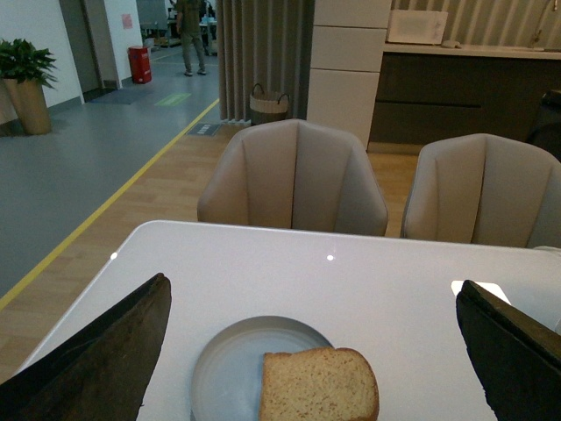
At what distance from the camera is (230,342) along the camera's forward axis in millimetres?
490

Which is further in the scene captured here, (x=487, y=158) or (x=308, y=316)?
(x=487, y=158)

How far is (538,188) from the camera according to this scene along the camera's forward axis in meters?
0.856

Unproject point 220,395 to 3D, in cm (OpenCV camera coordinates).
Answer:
(-7.4, 22.1, 42.8)

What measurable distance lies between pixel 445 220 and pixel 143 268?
2.362 ft

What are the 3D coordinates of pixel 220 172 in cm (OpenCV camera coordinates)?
(-15.0, -10.8, 87.8)

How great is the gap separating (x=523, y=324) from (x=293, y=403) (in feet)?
1.211

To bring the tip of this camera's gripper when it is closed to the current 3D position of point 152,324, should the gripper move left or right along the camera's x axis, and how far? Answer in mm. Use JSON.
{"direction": "left", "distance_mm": 41}

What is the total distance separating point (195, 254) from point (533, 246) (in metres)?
0.828

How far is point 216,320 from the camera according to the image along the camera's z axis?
1.797ft

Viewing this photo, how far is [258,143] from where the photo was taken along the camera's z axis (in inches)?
35.04

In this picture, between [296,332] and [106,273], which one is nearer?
[296,332]

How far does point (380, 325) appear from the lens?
0.551m

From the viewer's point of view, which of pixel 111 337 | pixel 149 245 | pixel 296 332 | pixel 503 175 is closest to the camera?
pixel 111 337

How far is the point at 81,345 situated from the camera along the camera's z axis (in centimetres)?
7.0

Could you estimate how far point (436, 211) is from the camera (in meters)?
0.858

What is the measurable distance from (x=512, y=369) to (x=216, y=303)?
1.778ft

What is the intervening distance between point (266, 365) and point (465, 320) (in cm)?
39.5

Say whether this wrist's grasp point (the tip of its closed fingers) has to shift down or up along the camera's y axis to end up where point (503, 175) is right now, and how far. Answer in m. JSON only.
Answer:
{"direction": "up", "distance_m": 0.121}

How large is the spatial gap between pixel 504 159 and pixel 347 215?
41.6cm

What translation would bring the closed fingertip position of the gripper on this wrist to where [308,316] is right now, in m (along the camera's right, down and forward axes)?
(0.036, 0.141, 0.462)

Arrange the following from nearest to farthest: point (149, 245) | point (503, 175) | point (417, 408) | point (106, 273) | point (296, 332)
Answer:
1. point (417, 408)
2. point (296, 332)
3. point (106, 273)
4. point (149, 245)
5. point (503, 175)

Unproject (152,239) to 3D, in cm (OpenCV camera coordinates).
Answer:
(-28.0, 5.4, 76.3)

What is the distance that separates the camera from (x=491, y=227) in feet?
2.936

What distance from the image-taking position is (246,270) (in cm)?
67.2

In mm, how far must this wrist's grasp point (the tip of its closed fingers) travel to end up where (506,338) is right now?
49

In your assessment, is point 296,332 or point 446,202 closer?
point 296,332
